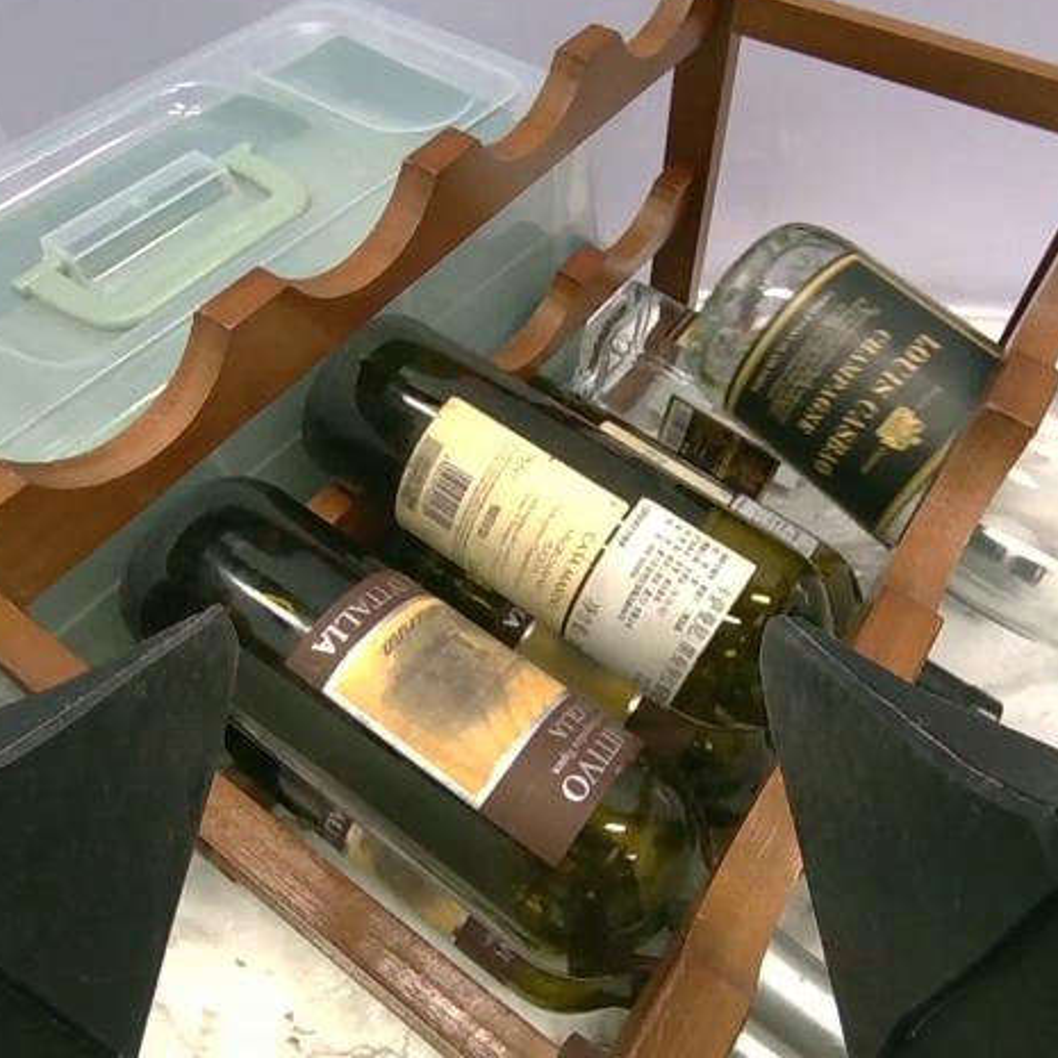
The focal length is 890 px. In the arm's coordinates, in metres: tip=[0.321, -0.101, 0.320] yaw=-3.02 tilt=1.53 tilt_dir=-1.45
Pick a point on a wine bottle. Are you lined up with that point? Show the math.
Wine bottle: pixel (617, 556)
Going straight down, the gripper lands at: (507, 867)
Gap right in the image: about 0.035 m
Gap up in the image: about 0.098 m
Image right, in the arm's axes = (cos(yaw), sin(yaw)) = (cos(-3.02), sin(-3.02)) = (-0.993, -0.121)
Image up, in the arm's axes = (-sin(yaw), cos(yaw)) = (0.121, -0.993)
Move = gap right * image right + gap up * image up = 0.035 * (-0.993, -0.121) + 0.098 * (0.121, -0.993) = (-0.023, -0.102) m
Goal = tip + move = (0.321, -0.101) + (-0.023, -0.102) = (0.298, -0.203) m
Length of the move = sqrt((-0.023)^2 + (-0.102)^2) = 0.105 m
Lined up (within 0.02 m)? 0.105 >= 0.02, so no
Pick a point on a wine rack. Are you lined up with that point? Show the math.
Wine rack: pixel (17, 524)
Going straight down, the gripper lands at: (507, 867)
Gap right in the image: about -0.127 m
Gap up in the image: about 0.063 m
Image right, in the arm's axes = (cos(yaw), sin(yaw)) = (cos(-3.02), sin(-3.02)) = (-0.993, -0.121)
Image up, in the arm's axes = (-sin(yaw), cos(yaw)) = (0.121, -0.993)
Move = gap right * image right + gap up * image up = -0.127 * (-0.993, -0.121) + 0.063 * (0.121, -0.993) = (0.134, -0.047) m
Goal = tip + move = (0.321, -0.101) + (0.134, -0.047) = (0.455, -0.148) m
Length of the move = sqrt(0.134^2 + (-0.047)^2) = 0.142 m
Lined up (within 0.02 m)? 0.142 >= 0.02, so no
